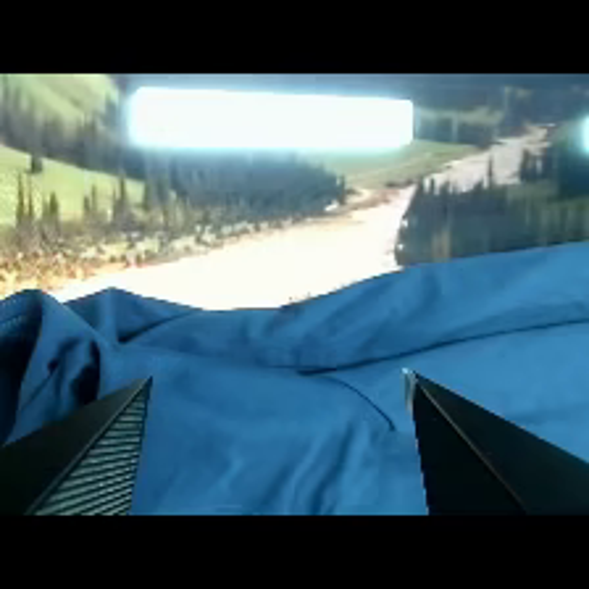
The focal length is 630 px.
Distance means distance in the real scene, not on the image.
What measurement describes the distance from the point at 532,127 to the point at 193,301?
0.795 ft

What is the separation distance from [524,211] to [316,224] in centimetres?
14.5

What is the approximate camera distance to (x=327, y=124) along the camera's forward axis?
1.167ft

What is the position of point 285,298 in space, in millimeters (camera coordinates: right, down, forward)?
(6, -3, 361)

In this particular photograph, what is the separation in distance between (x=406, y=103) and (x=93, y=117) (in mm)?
178

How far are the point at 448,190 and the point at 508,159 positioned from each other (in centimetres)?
4.8

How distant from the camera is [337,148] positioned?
0.360 meters

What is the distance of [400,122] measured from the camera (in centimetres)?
37.1

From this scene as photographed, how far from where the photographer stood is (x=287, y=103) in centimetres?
34.6

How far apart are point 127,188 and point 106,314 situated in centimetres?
6.6

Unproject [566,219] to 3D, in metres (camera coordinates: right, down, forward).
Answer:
(0.194, -0.057, 0.420)

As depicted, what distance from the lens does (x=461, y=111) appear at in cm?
38.2

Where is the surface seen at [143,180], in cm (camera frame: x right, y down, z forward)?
(-6.8, -6.5, 32.7)

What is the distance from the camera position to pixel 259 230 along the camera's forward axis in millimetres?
353

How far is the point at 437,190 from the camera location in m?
0.386

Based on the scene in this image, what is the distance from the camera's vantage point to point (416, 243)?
0.386 m

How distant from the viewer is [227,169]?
34.1 centimetres

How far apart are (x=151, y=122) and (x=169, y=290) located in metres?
0.088
